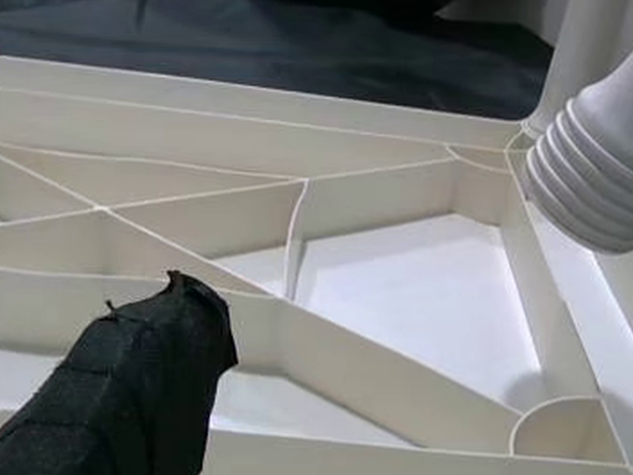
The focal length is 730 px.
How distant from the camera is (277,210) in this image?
336mm

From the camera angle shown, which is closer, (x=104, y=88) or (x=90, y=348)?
(x=90, y=348)

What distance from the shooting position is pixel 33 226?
29.2 centimetres

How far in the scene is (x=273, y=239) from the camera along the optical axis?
33.3 centimetres

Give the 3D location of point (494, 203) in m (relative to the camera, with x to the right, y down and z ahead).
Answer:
(0.095, -0.018, 0.381)

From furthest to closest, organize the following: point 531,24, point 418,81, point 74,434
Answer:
1. point 531,24
2. point 418,81
3. point 74,434

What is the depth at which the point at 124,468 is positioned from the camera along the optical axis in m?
0.07

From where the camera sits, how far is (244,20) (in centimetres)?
71.0

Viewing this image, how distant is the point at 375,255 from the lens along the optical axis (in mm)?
345

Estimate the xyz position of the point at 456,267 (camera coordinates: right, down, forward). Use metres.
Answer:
(0.066, 0.015, 0.341)

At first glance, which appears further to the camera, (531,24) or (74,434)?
(531,24)

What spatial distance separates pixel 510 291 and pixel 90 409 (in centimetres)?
28.0

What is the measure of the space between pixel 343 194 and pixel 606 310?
13.5 centimetres

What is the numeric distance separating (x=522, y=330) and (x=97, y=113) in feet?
0.83

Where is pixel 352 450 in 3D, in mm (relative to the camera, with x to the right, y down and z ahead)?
(10, 57, 197)

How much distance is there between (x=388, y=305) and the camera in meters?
0.31

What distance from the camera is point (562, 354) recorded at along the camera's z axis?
266 millimetres

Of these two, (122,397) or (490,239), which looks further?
(490,239)

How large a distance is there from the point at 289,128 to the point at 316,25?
35.6cm

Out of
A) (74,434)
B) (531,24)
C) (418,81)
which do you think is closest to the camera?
(74,434)

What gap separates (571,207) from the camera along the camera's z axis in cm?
22.3

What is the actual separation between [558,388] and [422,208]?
143 millimetres
